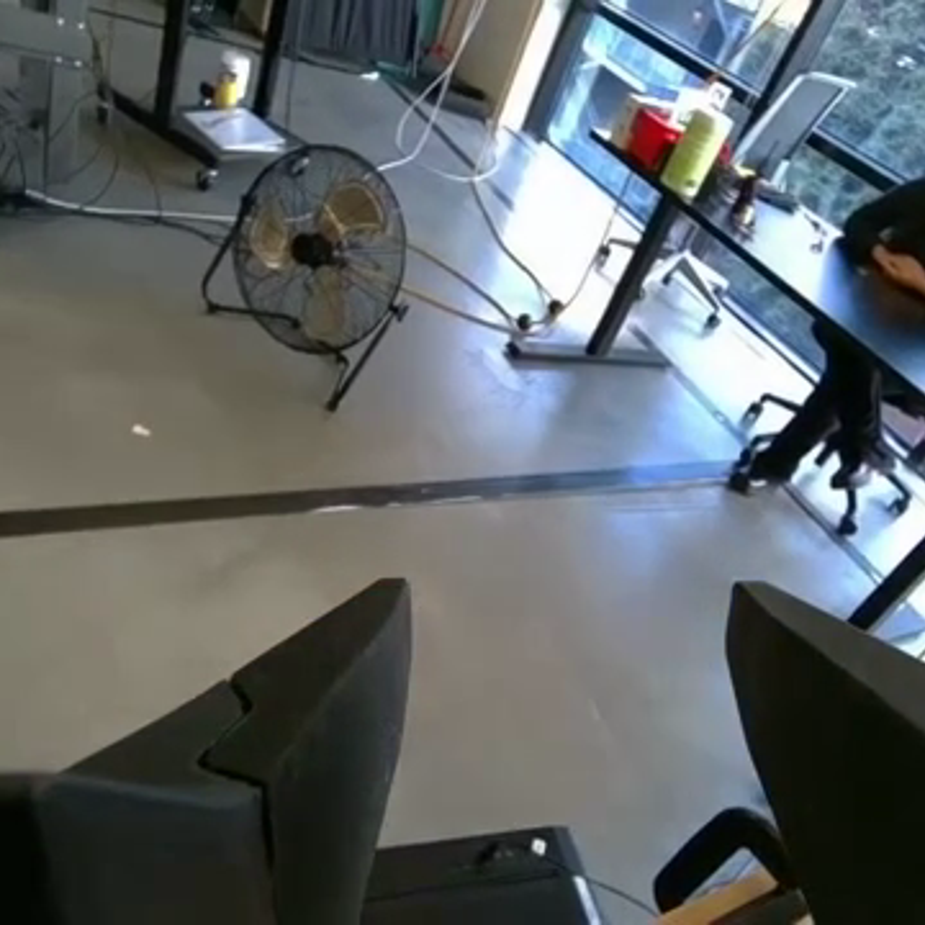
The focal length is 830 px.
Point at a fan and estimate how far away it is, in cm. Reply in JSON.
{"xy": [314, 242], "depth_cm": 222.3}
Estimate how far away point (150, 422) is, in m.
1.96
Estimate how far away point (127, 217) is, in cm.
263.4
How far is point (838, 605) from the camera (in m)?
2.46
